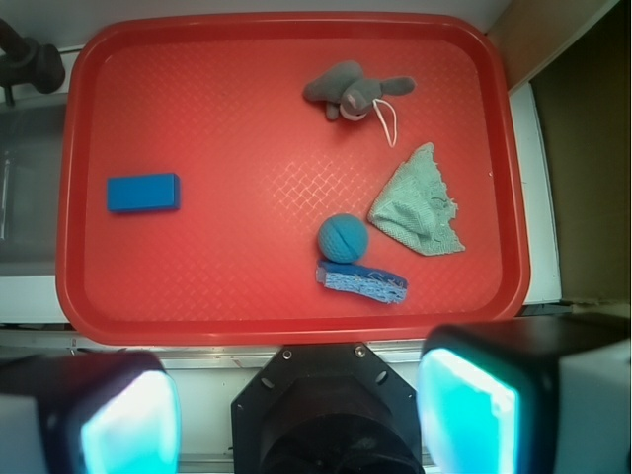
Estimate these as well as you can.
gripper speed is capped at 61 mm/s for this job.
<question>Checking: how far is the flat blue sponge at pixel (362, 281) from my camera right now, in centimeters? Leave out the unit.</question>
<answer>25.4</answer>
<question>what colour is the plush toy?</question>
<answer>mostly grey</answer>
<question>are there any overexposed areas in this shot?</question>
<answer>yes, the glowing parts of the gripper at the bottom are blown out to a bright cyan-white.</answer>
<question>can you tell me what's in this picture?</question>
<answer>a tray seen from above with a plush toy, a piece of cloth, a ball, a rectangular block and a spongy-looking piece on it, with parts of a gripper along the bottom edge.</answer>
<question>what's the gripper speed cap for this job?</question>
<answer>61 mm/s</answer>
<question>Quick sanity check: the round blue knitted ball at pixel (343, 238) more than 13 cm out from the camera? Return a boolean.</question>
<answer>True</answer>
